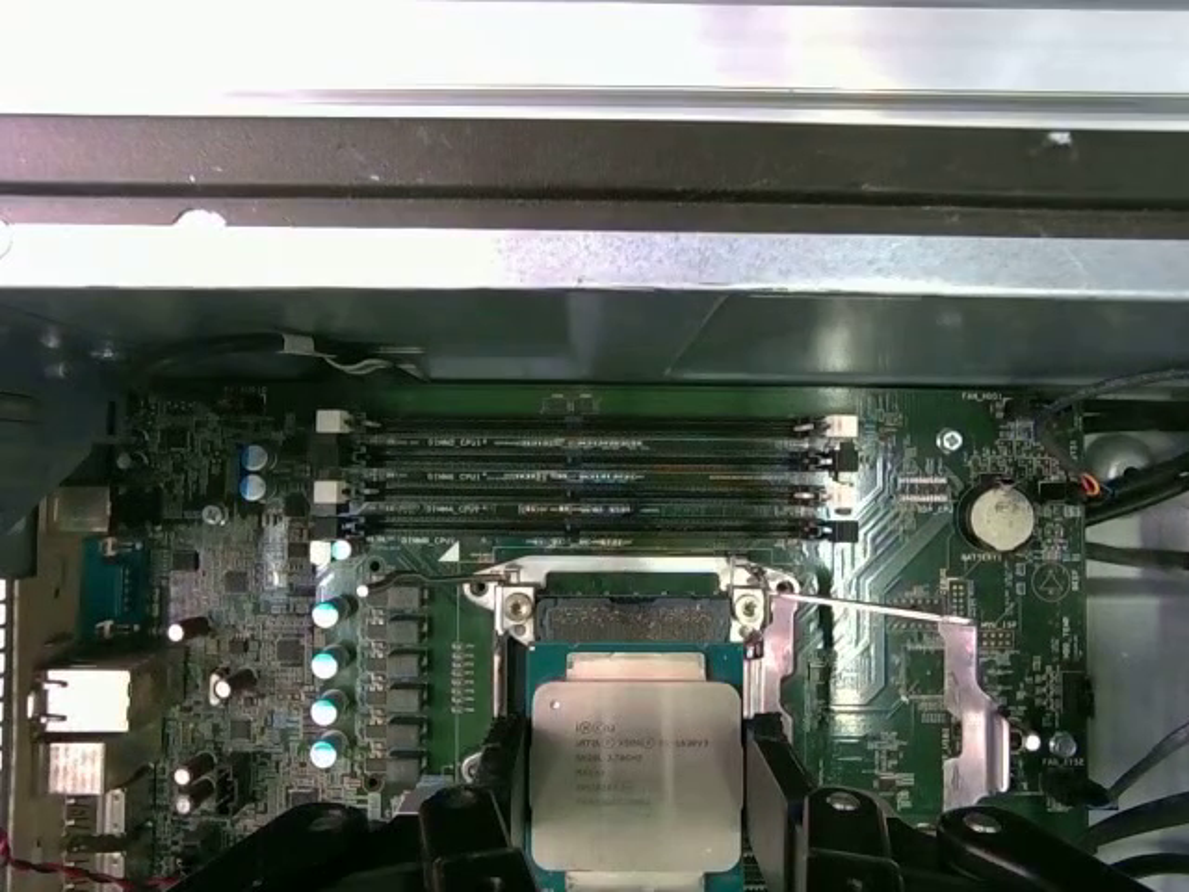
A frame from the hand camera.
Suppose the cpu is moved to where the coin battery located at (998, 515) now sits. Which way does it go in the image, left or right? right
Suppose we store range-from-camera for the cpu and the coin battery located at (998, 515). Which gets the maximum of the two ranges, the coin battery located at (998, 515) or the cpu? the coin battery
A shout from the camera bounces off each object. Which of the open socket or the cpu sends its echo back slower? the open socket
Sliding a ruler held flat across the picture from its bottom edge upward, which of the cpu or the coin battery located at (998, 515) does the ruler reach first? the cpu
